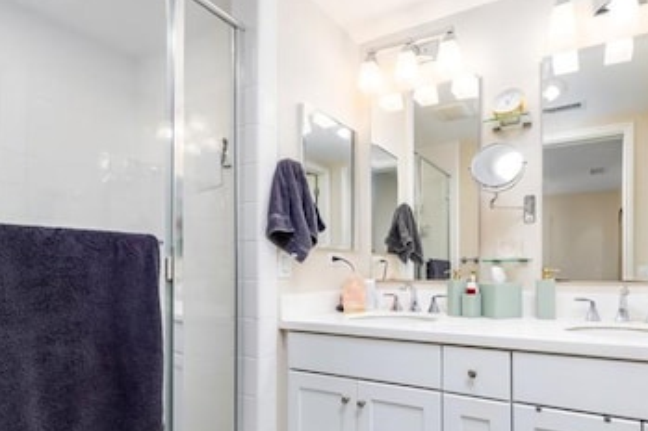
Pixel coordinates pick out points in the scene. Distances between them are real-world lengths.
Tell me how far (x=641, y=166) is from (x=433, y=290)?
98 cm

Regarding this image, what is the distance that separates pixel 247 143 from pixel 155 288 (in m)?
0.62

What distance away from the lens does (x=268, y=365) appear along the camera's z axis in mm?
1458

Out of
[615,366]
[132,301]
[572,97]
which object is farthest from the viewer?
[572,97]

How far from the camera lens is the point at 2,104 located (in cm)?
163

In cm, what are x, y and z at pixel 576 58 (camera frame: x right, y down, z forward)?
(102, -63, 142)

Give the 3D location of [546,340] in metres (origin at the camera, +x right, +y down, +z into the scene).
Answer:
(0.60, 0.33, 0.88)

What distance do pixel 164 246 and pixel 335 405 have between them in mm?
779

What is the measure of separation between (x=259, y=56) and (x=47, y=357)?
1137mm

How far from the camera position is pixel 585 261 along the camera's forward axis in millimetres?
1298

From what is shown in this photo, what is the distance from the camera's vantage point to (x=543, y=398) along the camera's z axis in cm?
86

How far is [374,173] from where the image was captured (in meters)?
1.97

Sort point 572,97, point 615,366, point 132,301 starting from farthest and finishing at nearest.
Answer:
point 572,97
point 132,301
point 615,366

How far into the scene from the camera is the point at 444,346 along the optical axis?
41.9 inches

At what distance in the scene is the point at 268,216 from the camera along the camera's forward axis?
153 centimetres

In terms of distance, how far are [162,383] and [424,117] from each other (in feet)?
4.85

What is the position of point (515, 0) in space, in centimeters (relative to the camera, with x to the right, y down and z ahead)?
(85, -92, 164)

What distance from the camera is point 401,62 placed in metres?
1.89

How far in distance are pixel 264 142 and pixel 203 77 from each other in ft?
1.03

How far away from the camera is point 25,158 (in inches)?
61.8

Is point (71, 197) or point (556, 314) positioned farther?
point (71, 197)

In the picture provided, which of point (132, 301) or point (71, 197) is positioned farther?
point (71, 197)
